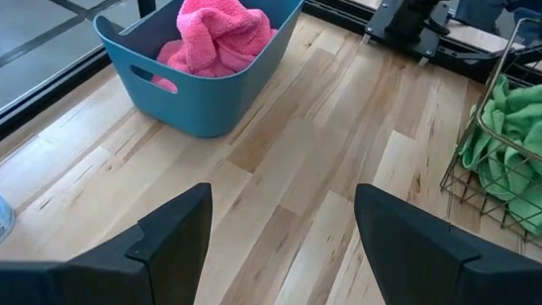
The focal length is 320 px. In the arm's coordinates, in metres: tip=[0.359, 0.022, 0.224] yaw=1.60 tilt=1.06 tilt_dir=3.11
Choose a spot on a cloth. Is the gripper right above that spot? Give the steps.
Cloth: at (527, 113)
Spot straight below the gripper: below the picture
Gap right in the picture ~ 0.332 m
Gap up in the picture ~ 0.222 m
Picture right, in the arm's axes = (cos(yaw), sin(yaw)) = (cos(1.60), sin(1.60)) = (-0.029, 1.000)
Picture up, in the arm's axes = (-sin(yaw), cos(yaw)) = (-1.000, -0.029)
Move = gap right * picture right + gap up * picture up = 0.332 * (-0.029, 1.000) + 0.222 * (-1.000, -0.029) = (-0.232, 0.326) m
Target = tip + move = (0.359, 0.022) + (-0.232, 0.326) = (0.127, 0.348) m
Length of the move = sqrt((-0.232)**2 + 0.326**2) = 0.400 m
Lined up (within 0.02 m)? 0.400 >= 0.02, so no
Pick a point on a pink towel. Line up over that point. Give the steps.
Pink towel: at (226, 31)
Spot straight below the gripper: below the picture
Gap right in the picture ~ -0.038 m
Gap up in the picture ~ 0.315 m
Picture right, in the arm's axes = (cos(yaw), sin(yaw)) = (cos(1.60), sin(1.60)) = (-0.029, 1.000)
Picture up, in the arm's axes = (-sin(yaw), cos(yaw)) = (-1.000, -0.029)
Move = gap right * picture right + gap up * picture up = -0.038 * (-0.029, 1.000) + 0.315 * (-1.000, -0.029) = (-0.314, -0.047) m
Target = tip + move = (0.359, 0.022) + (-0.314, -0.047) = (0.045, -0.025) m
Length of the move = sqrt((-0.314)**2 + (-0.047)**2) = 0.317 m
Lined up already (within 0.02 m)? 0.317 >= 0.02, so no
